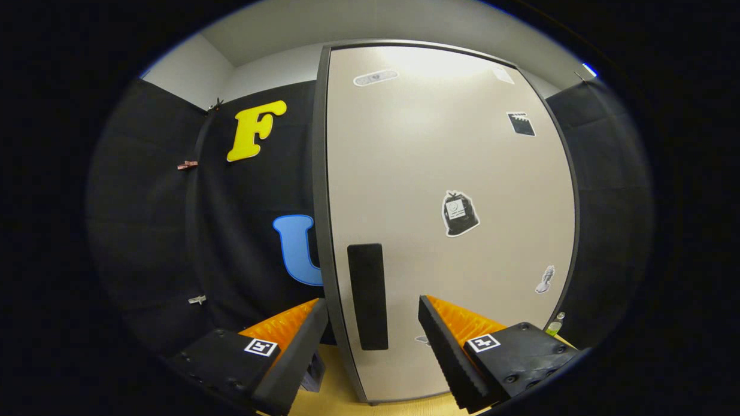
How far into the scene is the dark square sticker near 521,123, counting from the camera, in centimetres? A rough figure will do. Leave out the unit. 17
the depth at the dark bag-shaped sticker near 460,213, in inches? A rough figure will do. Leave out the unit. 7
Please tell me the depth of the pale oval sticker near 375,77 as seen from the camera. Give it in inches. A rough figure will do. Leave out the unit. 8
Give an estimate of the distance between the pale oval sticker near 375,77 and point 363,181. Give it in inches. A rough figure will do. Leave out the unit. 6
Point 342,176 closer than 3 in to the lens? No
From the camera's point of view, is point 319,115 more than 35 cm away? No
